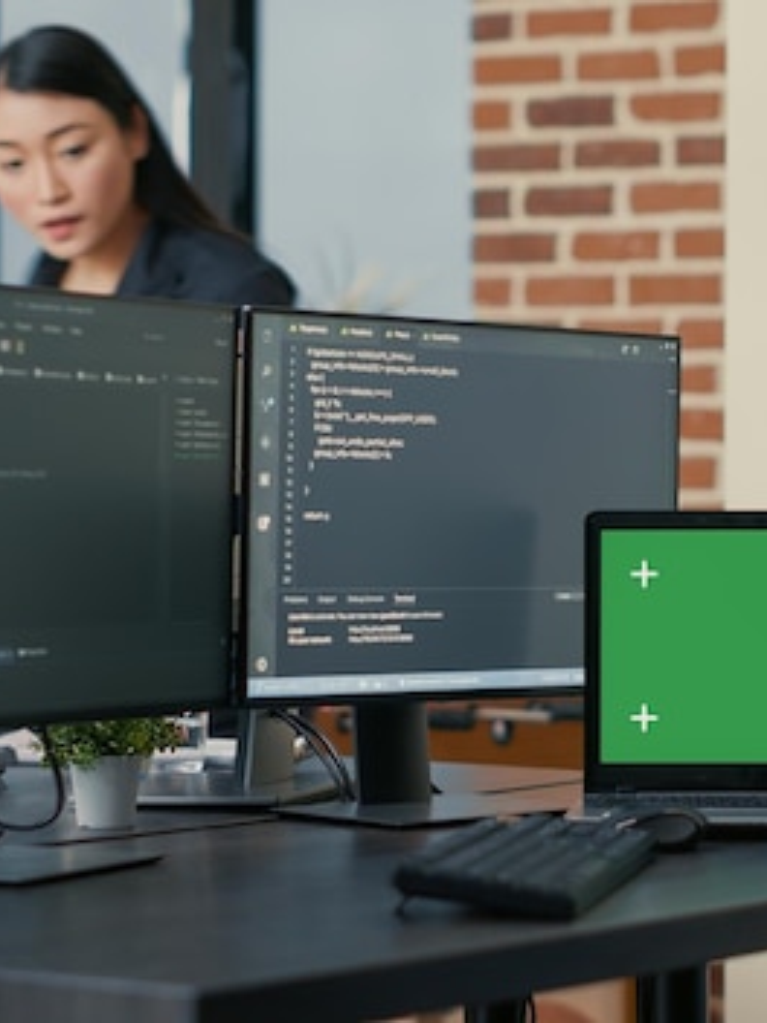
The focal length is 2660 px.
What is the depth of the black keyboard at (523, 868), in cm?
179.7
